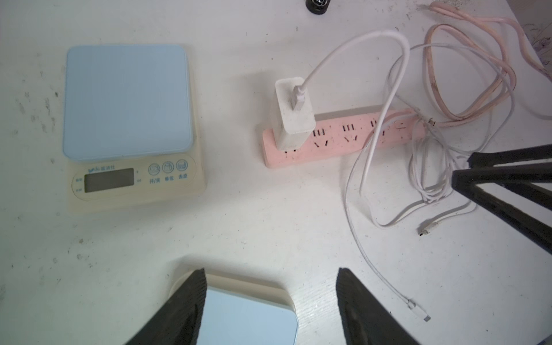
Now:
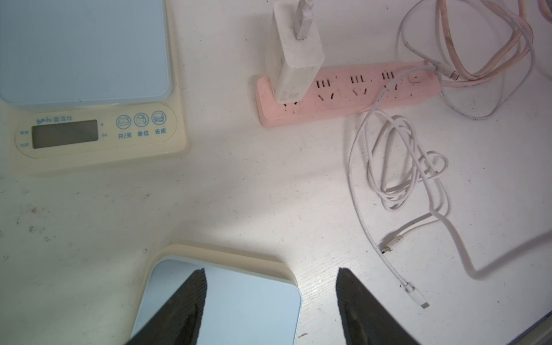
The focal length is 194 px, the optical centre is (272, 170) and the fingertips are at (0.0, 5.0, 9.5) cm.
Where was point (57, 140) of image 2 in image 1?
[103, 185]
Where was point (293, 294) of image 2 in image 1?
[290, 318]
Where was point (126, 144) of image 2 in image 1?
[155, 187]
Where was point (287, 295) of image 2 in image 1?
[285, 318]
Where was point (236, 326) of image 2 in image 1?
out of view
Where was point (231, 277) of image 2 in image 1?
[237, 301]
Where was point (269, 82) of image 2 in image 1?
[272, 133]
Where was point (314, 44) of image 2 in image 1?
[307, 114]
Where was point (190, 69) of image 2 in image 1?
[206, 120]
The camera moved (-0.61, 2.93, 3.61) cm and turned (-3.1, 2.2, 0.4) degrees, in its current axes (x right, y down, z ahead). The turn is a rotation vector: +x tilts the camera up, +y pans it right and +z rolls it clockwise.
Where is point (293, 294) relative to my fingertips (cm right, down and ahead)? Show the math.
Same point in image 1: (290, 318)
Lens distortion: small
With the camera's turn undone = (290, 318) rotated by (3.1, -2.2, -0.4) degrees = (283, 302)
Disparity in x = 283 - 293 = -10 px
Pixels from centre = 283 - 272 = 11 px
Depth = (focal length * move right - pixels from centre * move ahead) / disparity = (194 * (-0.61) - 11 * 3.61) / (-10) = (-118.34 - 39.71) / (-10) = -158.05 / (-10) = 15.8 cm
Right of the camera: about 1.7 cm
Down from the camera: about 9.5 cm
From the fingertips = (right, down, depth) - fingertips = (1.7, 9.5, 15.8) - (0.0, 5.0, 9.5) = (1.7, 4.5, 6.3) cm
If I closed now, would that point be between the fingertips? no
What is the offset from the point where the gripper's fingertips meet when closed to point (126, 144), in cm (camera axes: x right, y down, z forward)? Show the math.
Same point in image 1: (155, 187)
Lens distortion: small, but non-square pixels can throw off triangulation
Depth by eye: about 17.3 cm
Right of the camera = (x - centre x) * depth / focal length = (126 - 272) * 17.3 / 194 = -13.0 cm
Down from the camera = (y - centre y) * depth / focal length = (144 - 170) * 17.3 / 194 = -2.3 cm
From the fingertips = (right, down, depth) - fingertips = (-13.0, -2.3, 17.3) - (0.0, 5.0, 9.5) = (-13.0, -7.3, 7.8) cm
If I closed now, would that point be between the fingertips? no
